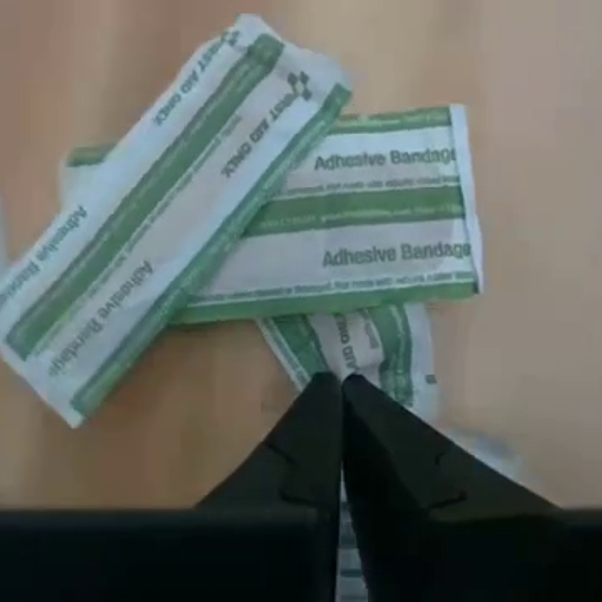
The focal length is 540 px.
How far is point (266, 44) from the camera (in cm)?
12.0
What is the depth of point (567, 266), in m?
0.13
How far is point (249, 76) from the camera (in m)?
0.12
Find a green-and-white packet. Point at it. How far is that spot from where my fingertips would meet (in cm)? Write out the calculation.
Where the fingertips would meet: pixel (340, 395), depth ≈ 10.9 cm
Green-and-white packet: pixel (132, 248), depth ≈ 11.2 cm
Ahead = object depth − fingertip depth = 11.2 − 10.9 = 0.3 cm
Right of the fingertips ≈ -4.3 cm
Down from the fingertips ≈ -3.0 cm
Distance = √(ahead² + right² + down²) = √(0.3² + (-4.3)² + (-3.0)²) = 5.3 cm
